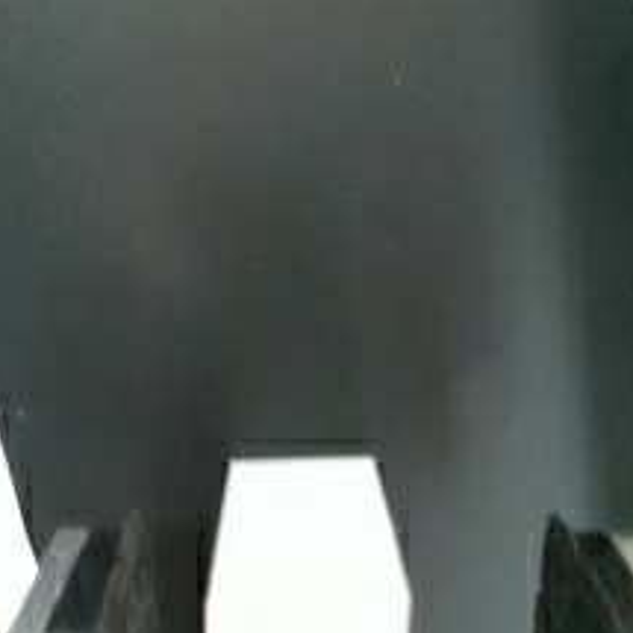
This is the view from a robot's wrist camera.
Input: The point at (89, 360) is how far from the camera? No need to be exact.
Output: 4 in or so.
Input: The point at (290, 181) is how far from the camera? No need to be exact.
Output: 4 in or so.
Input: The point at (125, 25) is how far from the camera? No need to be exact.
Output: 3 in or so.
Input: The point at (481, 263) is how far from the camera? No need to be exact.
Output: 4 in or so.
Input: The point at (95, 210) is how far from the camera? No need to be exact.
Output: 4 in or so.
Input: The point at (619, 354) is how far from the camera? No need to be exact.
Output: 4 in or so.
